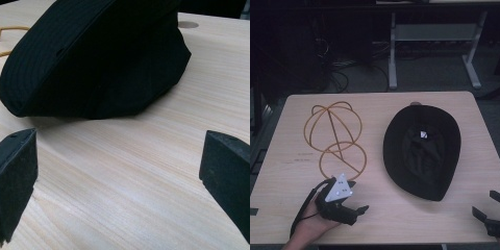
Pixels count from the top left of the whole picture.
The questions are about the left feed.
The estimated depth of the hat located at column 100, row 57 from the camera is 199mm.
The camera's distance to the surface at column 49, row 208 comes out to 156mm.
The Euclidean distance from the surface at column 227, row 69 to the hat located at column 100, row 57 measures 195mm.
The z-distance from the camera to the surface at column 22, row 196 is 77mm.
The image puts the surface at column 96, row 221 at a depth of 151mm.
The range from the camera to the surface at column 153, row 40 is 244mm.
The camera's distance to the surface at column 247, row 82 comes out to 291mm.
